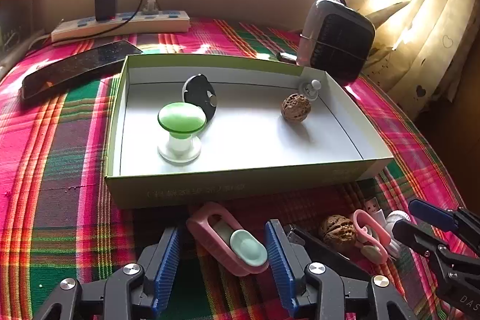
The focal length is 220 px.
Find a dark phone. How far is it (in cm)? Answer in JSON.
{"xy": [78, 67], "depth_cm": 20.2}
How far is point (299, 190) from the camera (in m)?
0.168
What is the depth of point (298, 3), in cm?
44.7
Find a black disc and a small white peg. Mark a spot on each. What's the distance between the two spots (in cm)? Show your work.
Black disc: at (199, 96), depth ≈ 17.9 cm
Small white peg: at (312, 87), depth ≈ 23.8 cm
Gap in the image plane ≈ 12.9 cm
Depth gap = 23.8 - 17.9 = 5.9 cm
Total distance = √(gap in the image plane² + depth gap²) = √(12.9² + 5.9²) = 14.2 cm
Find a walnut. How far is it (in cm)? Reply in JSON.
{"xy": [295, 107], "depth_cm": 20.1}
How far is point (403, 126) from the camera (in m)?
0.316
